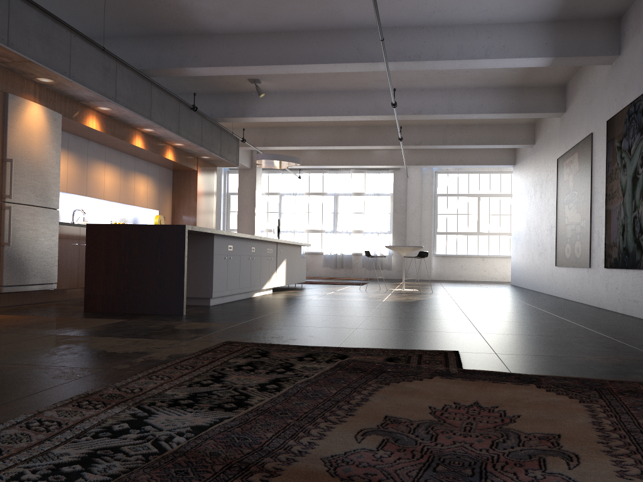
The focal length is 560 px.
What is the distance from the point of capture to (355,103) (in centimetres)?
1097

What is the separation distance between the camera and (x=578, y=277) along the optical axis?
935cm

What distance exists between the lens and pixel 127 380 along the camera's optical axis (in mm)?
2698

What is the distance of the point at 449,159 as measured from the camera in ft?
53.7

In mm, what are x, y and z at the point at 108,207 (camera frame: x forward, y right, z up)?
(9805, -4177, 807)

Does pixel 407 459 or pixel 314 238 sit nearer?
pixel 407 459

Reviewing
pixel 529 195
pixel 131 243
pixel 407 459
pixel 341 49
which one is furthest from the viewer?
pixel 529 195

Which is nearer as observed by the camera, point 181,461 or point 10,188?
point 181,461

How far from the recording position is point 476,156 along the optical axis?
53.3 ft

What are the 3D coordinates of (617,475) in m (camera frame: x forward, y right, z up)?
(1.58, 0.77, -0.63)

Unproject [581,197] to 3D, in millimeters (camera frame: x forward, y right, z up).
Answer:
(9191, 3910, 922)

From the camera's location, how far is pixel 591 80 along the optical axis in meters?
8.79

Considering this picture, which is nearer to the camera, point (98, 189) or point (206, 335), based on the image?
point (206, 335)

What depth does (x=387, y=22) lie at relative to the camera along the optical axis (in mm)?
7812

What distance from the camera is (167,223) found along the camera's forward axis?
11582 mm

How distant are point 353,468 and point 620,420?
1194 millimetres

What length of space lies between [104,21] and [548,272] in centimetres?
925

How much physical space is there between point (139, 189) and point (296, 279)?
3527 millimetres

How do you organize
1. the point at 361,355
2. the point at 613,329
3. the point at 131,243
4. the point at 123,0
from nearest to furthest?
the point at 361,355 → the point at 613,329 → the point at 131,243 → the point at 123,0

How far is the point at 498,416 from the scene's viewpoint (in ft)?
7.09

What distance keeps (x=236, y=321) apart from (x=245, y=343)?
151 cm

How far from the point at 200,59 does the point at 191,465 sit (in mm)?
7843

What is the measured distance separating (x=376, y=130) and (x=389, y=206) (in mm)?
5738
